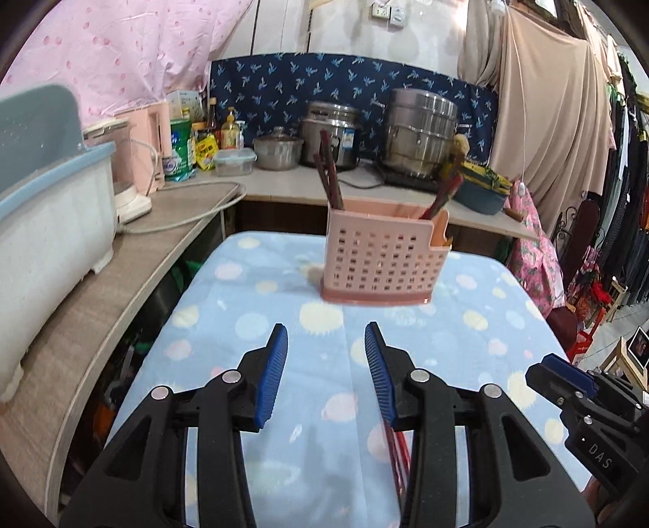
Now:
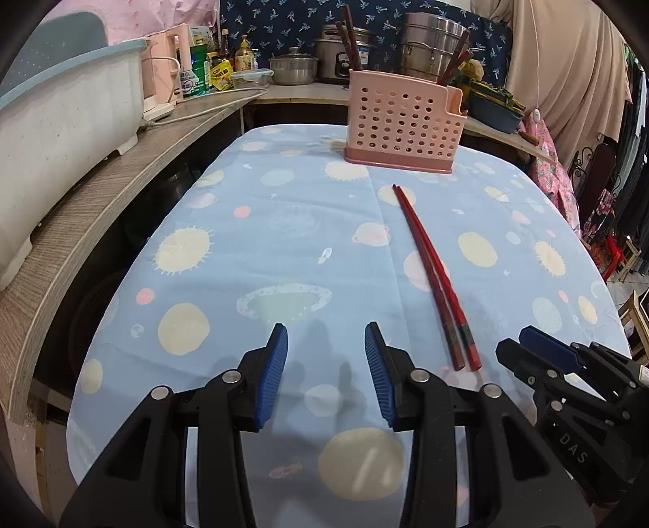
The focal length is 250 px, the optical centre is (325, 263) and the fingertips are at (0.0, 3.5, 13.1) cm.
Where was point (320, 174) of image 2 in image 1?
[294, 324]
